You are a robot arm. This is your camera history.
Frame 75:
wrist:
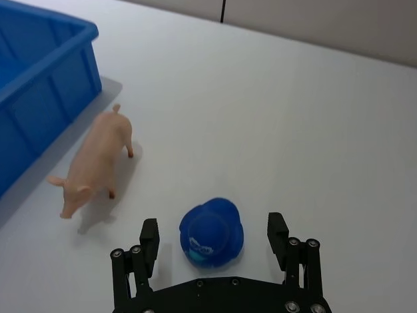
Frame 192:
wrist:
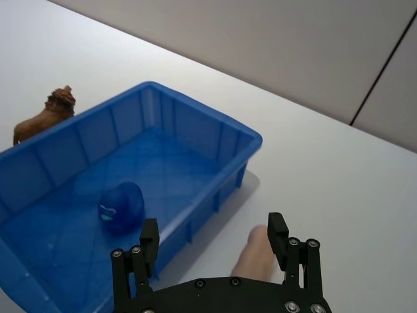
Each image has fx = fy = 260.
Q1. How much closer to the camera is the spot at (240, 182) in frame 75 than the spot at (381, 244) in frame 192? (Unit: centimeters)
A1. 4.8

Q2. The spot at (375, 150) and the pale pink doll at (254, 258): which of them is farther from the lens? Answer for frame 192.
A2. spot at (375, 150)

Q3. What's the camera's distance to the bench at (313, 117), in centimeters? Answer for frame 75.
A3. 30.4

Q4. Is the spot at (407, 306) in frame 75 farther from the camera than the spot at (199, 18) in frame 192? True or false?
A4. false

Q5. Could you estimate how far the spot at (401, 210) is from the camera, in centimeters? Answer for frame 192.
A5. 32.0

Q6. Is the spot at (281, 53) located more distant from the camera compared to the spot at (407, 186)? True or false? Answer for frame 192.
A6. true

